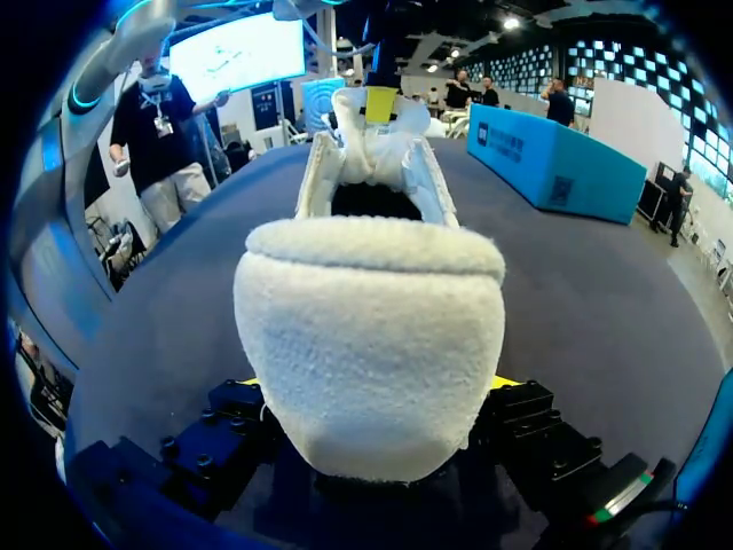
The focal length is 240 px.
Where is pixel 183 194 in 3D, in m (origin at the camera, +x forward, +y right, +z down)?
(0.878, -1.034, -0.456)

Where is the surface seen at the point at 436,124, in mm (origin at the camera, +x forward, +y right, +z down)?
(1305, 357, -1027)

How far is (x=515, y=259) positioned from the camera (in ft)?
0.707

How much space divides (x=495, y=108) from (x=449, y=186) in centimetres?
23.4

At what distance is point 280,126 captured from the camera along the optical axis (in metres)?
3.438

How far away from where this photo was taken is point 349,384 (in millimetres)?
48

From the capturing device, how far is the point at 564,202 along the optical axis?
28.7 cm

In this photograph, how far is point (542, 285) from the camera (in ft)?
0.614

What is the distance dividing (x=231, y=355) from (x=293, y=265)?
14.3 cm

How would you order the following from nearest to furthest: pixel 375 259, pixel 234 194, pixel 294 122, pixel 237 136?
pixel 375 259 → pixel 234 194 → pixel 237 136 → pixel 294 122

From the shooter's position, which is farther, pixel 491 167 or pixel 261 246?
pixel 491 167

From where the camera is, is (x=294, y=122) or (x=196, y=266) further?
(x=294, y=122)

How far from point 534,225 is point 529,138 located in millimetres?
158

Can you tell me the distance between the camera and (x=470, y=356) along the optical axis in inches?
1.92

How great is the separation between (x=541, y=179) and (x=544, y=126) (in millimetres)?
84

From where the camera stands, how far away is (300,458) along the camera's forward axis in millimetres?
60

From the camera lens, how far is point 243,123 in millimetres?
3187

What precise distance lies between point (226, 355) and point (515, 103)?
6941mm

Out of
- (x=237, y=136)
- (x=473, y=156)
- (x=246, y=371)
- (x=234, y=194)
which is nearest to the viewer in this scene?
(x=246, y=371)

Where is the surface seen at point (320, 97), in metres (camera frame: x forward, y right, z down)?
(2.259, -0.761, -2.254)

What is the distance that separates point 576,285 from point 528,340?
0.104 metres

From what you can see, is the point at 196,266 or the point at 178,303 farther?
the point at 196,266

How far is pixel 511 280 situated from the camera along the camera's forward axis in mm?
194
